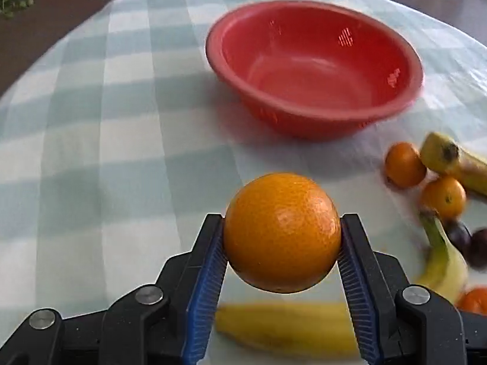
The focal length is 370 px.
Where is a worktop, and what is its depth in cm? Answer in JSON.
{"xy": [67, 132], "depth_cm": 29.5}
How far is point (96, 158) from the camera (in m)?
0.279
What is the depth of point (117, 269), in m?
0.218
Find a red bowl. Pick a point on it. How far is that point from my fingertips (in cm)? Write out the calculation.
Where the fingertips would meet: at (279, 228), depth ~ 13.1 cm
Red bowl: at (315, 76), depth ~ 38.9 cm
Ahead = object depth - fingertip depth = 38.9 - 13.1 = 25.8 cm
Right of the fingertips ~ 3.7 cm
Down from the fingertips ~ -9.5 cm
Distance = sqrt(ahead**2 + right**2 + down**2) = sqrt(25.8**2 + 3.7**2 + (-9.5)**2) = 27.7 cm
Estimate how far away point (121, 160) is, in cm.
28.2
